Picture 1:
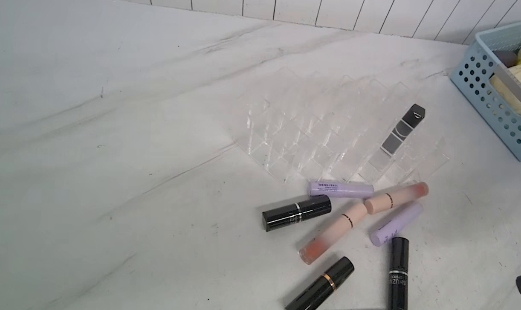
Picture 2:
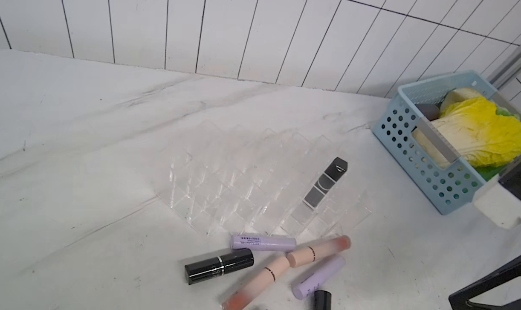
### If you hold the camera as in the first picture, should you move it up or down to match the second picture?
up

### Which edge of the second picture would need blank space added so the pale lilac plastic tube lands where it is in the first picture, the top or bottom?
bottom

